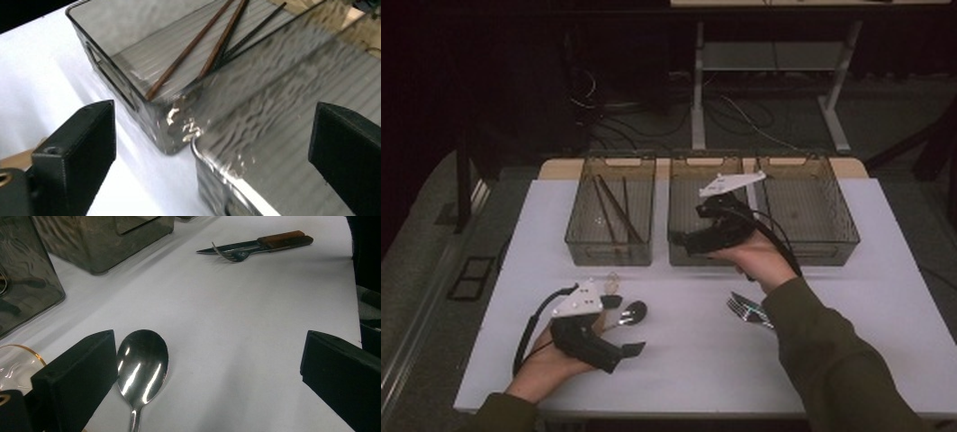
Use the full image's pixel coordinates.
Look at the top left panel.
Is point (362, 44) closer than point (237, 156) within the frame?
No

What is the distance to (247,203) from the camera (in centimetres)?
14.3

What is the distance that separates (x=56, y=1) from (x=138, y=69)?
0.973 ft

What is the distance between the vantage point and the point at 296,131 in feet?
0.822

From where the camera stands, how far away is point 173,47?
323 millimetres

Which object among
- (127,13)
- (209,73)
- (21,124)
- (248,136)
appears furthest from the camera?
(127,13)

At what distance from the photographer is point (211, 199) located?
0.197 m

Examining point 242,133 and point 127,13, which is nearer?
point 242,133

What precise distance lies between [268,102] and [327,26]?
14.0cm

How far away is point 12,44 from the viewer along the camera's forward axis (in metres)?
0.347

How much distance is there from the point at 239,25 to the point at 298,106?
13.3cm

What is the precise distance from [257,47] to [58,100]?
210 mm

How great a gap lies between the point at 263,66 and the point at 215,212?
5.10 inches

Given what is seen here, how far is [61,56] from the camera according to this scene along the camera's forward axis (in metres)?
0.329

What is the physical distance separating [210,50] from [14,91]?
22.3 centimetres

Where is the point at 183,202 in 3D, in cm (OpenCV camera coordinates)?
(-0.6, 7.4, 22.1)

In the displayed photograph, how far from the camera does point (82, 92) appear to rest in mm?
295

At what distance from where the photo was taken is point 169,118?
19.9 centimetres

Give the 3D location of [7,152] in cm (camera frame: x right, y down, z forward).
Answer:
(-17.2, 4.2, 25.7)

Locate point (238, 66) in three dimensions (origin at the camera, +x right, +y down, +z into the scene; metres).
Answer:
(0.037, -0.032, 0.215)

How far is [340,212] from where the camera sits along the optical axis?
0.209m

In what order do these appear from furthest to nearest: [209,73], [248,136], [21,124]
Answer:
[21,124] → [248,136] → [209,73]
